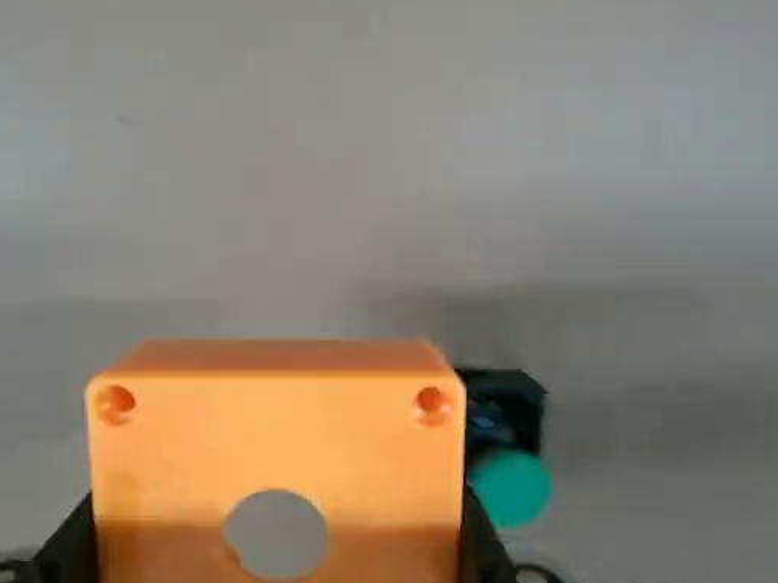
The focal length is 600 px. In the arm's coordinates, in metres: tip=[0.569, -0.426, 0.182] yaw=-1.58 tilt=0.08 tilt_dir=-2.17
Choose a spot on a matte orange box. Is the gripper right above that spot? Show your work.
Matte orange box: at (279, 458)
Spot straight below the gripper: (288, 498)
Offset right in the picture ≈ -0.001 m
Offset up in the picture ≈ 0.025 m
Picture right, in the arm's axes = (cos(yaw), sin(yaw)) = (cos(-1.58), sin(-1.58)) = (-0.009, -1.000)
Picture up, in the arm's axes = (-sin(yaw), cos(yaw)) = (1.000, -0.009)
Move = offset right · picture right + offset up · picture up = -0.001 · (-0.009, -1.000) + 0.025 · (1.000, -0.009) = (0.025, 0.001) m
New position = tip + move = (0.569, -0.426) + (0.025, 0.001) = (0.594, -0.425) m
Length of the move = √(0.025² + 0.001²) = 0.025 m
Lined up (within 0.02 m)? 0.025 ≥ 0.02, so no
